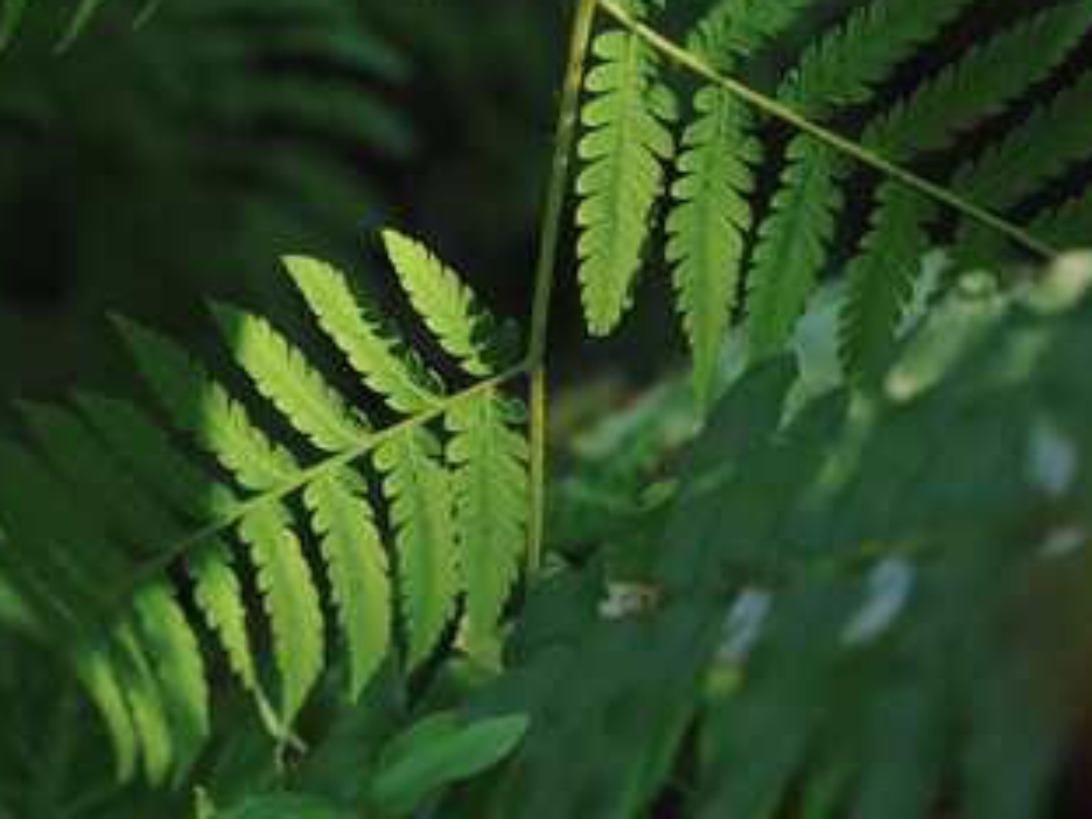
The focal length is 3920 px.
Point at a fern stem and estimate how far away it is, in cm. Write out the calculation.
Position in the image: (827, 134)
Edge pixels: (600, 5), (1055, 257)
Size in the image = √((1055 − 600)² + (257 − 5)²) = 520 px
Physical size ≈ 10.1 cm
Distance = focal length × physical size / size in the image = 3920 × 10.1 / 520 = 76.1 cm
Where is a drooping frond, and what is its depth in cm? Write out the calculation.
Position in the image: (271, 509)
Edge pixels: (40, 593), (516, 418)
Size in the image = √((516 − 40)² + (593 − 418)²) = 507 px
Physical size ≈ 9.9 cm
Distance = focal length × physical size / size in the image = 3920 × 9.9 / 507 = 76.5 cm
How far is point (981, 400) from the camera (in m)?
0.64
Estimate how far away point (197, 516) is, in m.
0.78
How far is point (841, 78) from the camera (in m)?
0.76
